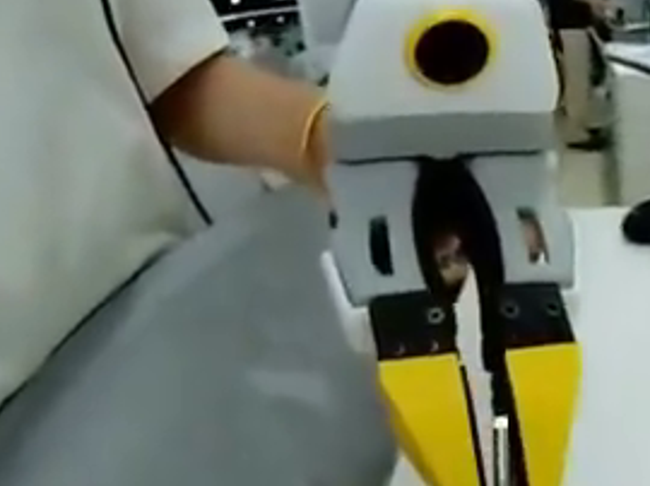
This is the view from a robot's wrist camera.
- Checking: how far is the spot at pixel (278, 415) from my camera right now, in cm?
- 27.5 cm
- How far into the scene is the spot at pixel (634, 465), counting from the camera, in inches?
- 8.3 in
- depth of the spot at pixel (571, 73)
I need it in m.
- 3.259 m
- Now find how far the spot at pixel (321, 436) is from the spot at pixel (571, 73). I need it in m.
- 3.690 m
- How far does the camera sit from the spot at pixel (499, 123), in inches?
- 6.4 in
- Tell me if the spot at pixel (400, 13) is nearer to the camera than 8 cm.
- no
